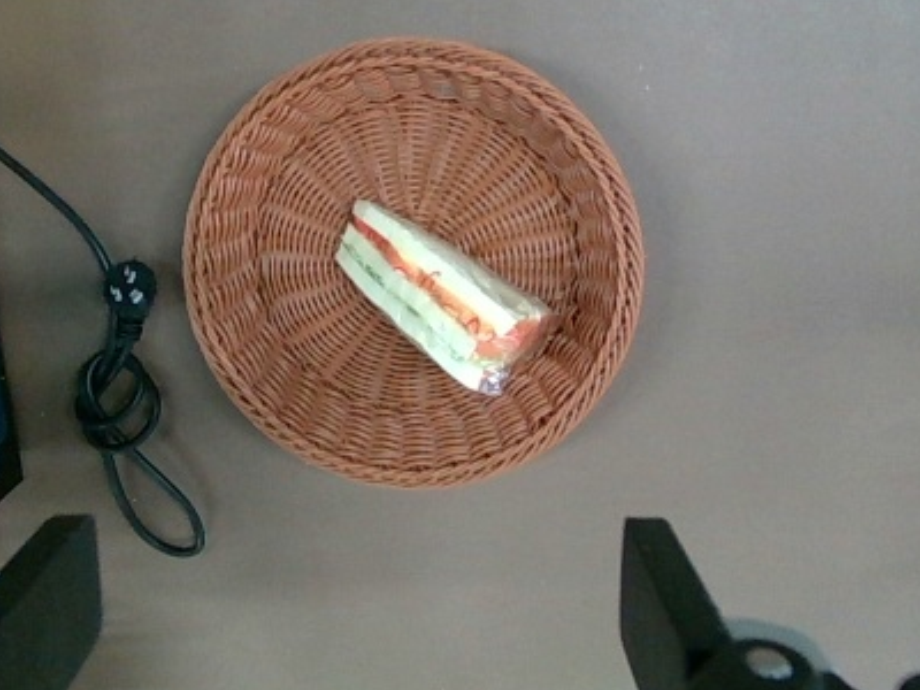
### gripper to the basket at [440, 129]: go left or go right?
right

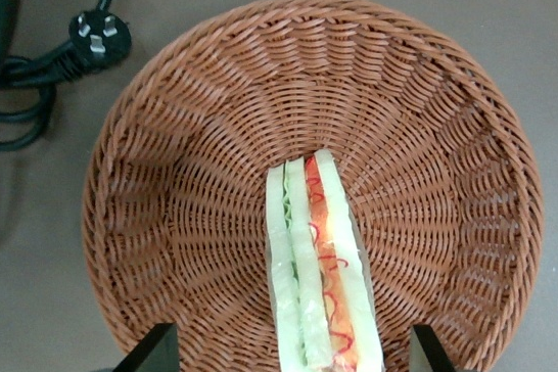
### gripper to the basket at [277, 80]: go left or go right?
left

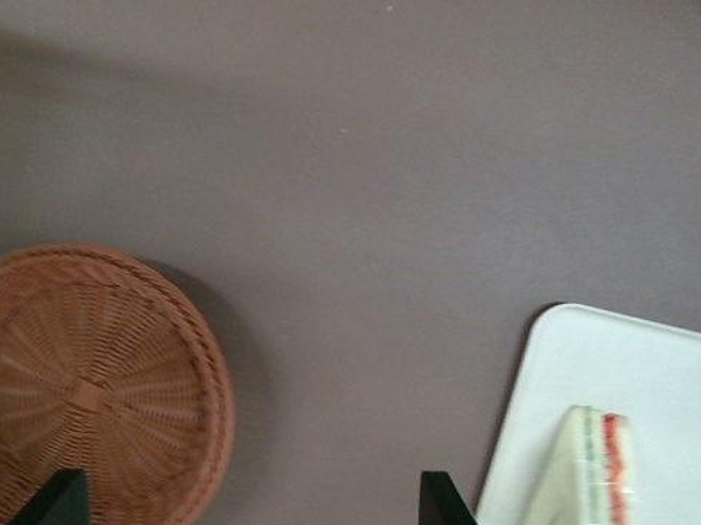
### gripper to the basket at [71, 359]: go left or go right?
left

